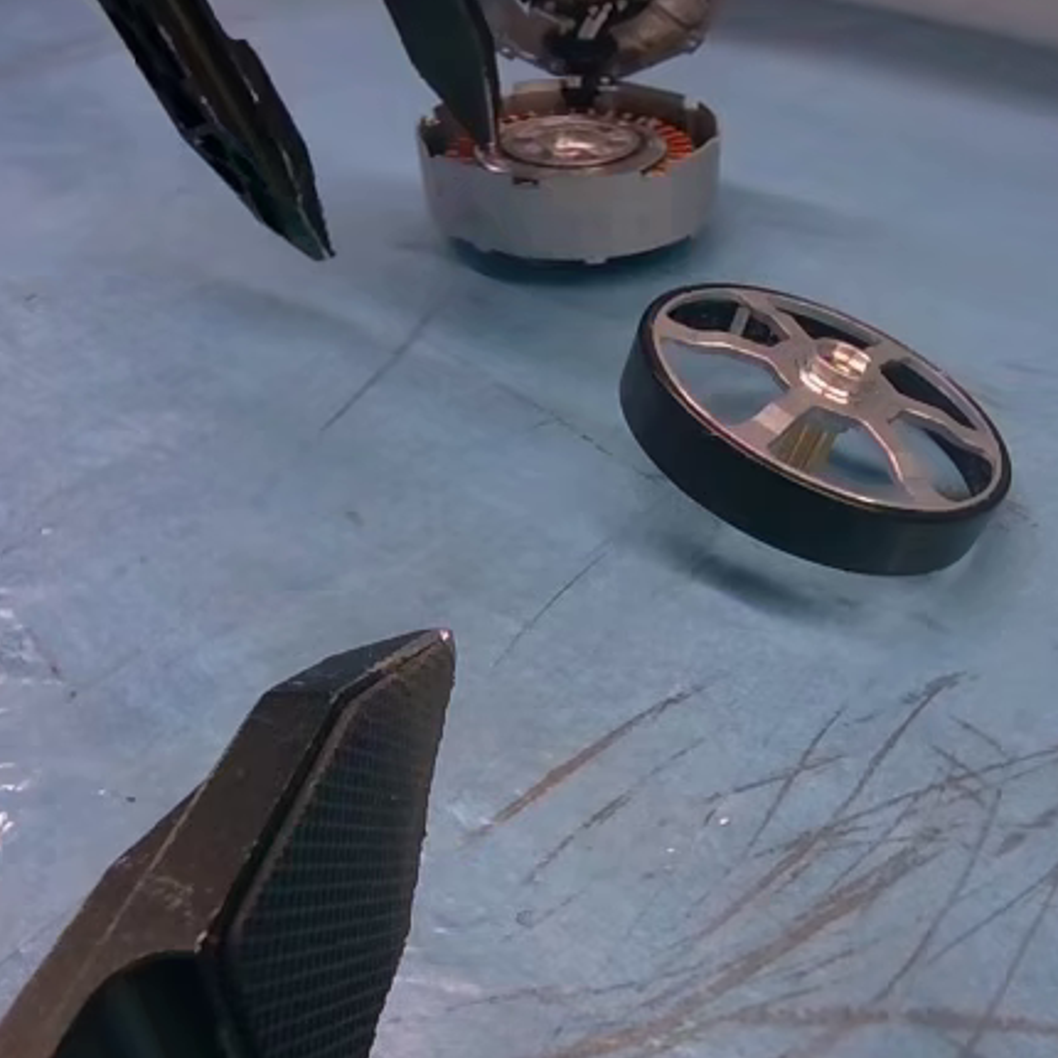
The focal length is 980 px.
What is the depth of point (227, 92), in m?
0.23
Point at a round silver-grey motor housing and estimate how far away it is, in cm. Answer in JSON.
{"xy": [601, 183], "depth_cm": 27.5}
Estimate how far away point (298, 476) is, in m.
0.22
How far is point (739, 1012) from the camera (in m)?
0.14
